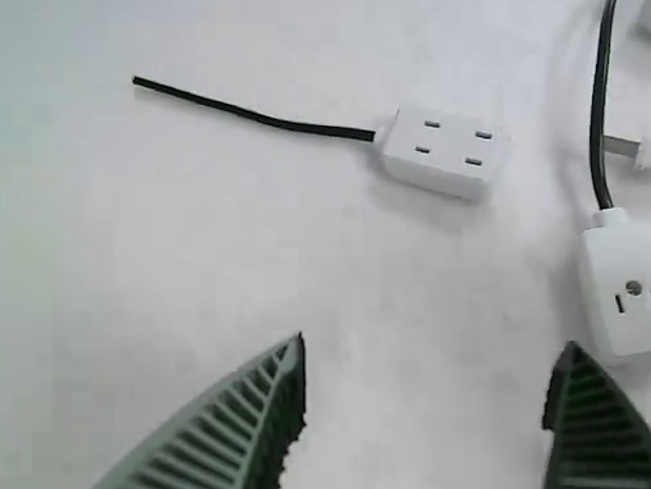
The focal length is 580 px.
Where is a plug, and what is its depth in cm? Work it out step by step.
Pixel: (638, 319)
Endpoints: (612, 209), (646, 355)
Apparent size = √((646 - 612)² + (355 - 209)²) = 150 px
Actual size ≈ 5.3 cm
Depth = focal length × actual size / apparent size = 580 × 5.3 / 150 = 20.5 cm
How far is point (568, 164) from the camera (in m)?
0.240
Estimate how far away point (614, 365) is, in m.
0.213
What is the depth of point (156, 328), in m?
0.256
